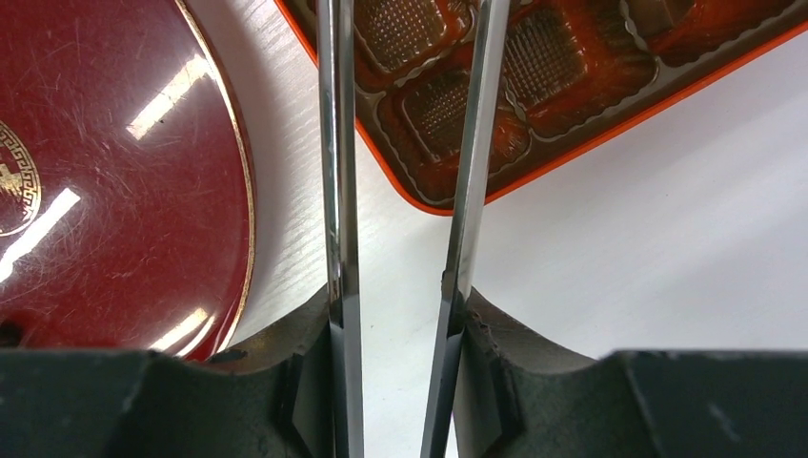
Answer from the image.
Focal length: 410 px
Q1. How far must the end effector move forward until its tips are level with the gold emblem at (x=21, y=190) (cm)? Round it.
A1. 6

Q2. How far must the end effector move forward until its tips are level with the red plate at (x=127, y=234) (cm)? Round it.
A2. 5

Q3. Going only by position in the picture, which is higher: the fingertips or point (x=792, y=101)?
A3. point (x=792, y=101)

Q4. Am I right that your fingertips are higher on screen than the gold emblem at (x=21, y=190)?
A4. no

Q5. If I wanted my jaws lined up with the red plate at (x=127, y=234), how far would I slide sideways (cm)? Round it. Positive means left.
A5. 14

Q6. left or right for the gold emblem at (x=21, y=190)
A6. left

